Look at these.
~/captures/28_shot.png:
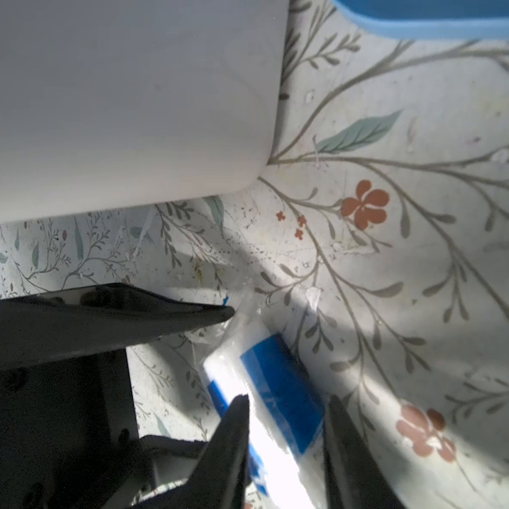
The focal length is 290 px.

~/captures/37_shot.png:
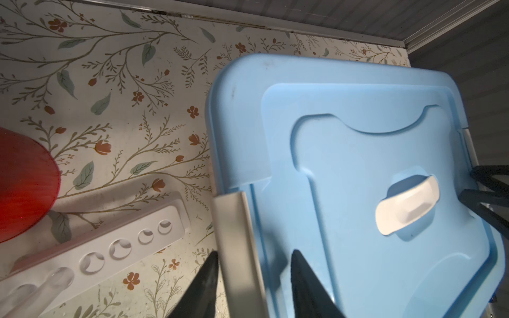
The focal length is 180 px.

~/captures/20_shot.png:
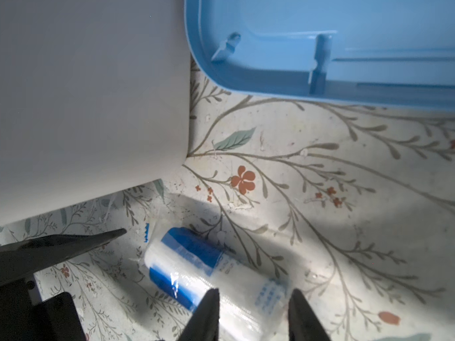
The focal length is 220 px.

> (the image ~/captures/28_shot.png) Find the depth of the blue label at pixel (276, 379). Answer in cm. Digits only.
10.6
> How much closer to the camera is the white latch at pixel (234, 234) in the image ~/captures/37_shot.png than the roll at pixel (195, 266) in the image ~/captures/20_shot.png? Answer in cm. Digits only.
3.7
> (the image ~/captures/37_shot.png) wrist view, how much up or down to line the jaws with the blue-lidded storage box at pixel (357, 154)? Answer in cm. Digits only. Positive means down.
-3.1
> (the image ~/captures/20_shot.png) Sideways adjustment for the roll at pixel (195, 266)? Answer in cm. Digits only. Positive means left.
3.1
